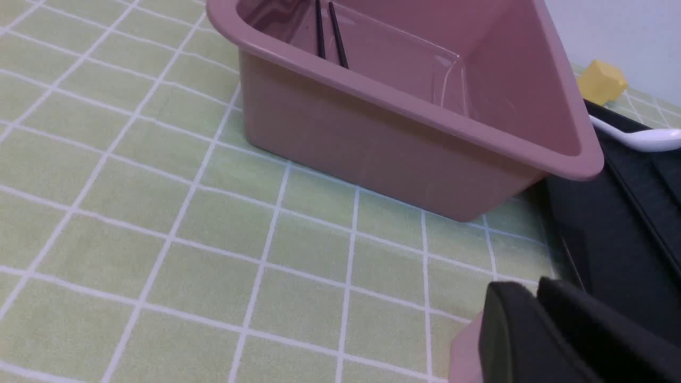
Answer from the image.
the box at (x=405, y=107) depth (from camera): 0.234 metres.
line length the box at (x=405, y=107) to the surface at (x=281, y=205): 0.094 metres.
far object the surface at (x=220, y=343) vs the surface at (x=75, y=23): The surface at (x=75, y=23).
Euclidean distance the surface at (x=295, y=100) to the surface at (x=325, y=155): 0.046 metres.
